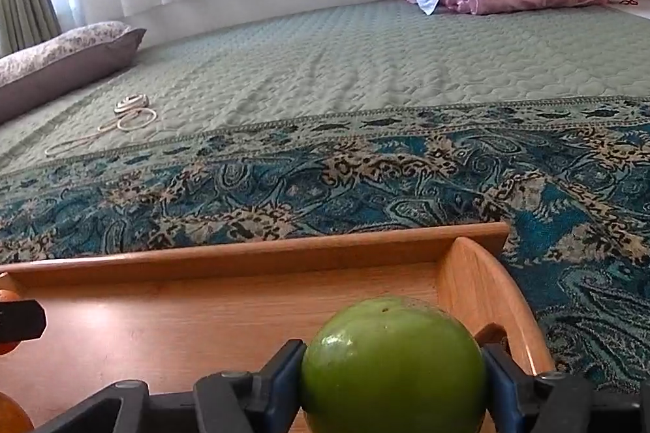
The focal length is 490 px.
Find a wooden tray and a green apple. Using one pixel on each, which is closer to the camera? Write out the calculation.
Wooden tray: at (166, 319), depth: about 25.1 cm
Green apple: at (394, 375), depth: about 10.6 cm
Comparison: 10.6 < 25.1
Closer to the camera: green apple
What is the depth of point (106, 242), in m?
0.339
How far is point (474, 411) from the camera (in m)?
0.110
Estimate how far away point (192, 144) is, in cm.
49.9
